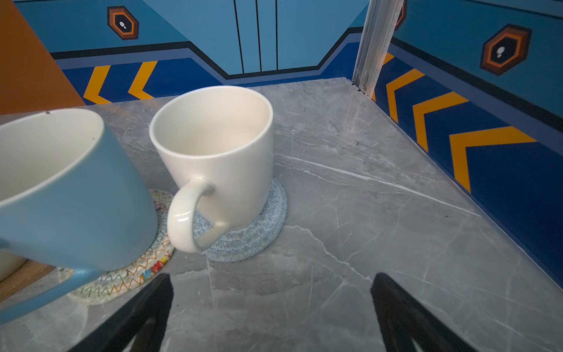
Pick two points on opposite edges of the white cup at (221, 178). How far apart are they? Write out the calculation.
Actual size ≈ 11.1 cm
Edges: (204, 88), (231, 228)
Apparent size = √((231 − 204)² + (228 − 88)²) = 143 px
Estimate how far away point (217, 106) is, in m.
0.169
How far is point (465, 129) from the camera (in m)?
0.273
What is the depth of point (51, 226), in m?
0.106
